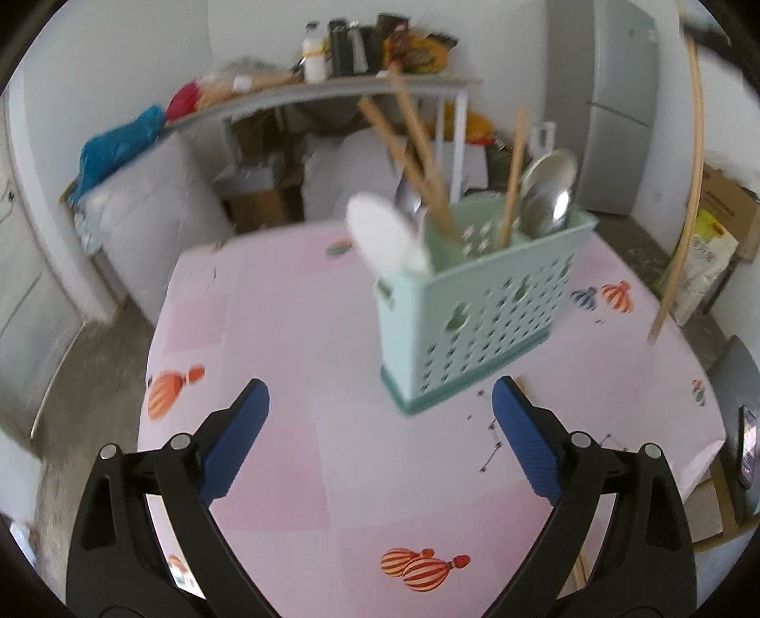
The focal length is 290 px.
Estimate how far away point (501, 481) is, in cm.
18.2
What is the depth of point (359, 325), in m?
0.308
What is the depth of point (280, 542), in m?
0.149
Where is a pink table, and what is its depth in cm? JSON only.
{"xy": [294, 333], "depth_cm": 30.2}
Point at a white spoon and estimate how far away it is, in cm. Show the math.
Pixel: (385, 237)
Edges: (359, 193), (403, 271)
Apparent size = √((403 - 359)² + (271 - 193)²) = 90 px
Actual size ≈ 4.4 cm
Distance = focal length × actual size / apparent size = 290 × 4.4 / 90 = 14.2 cm
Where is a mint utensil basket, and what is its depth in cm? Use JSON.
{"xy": [479, 308], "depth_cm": 17.6}
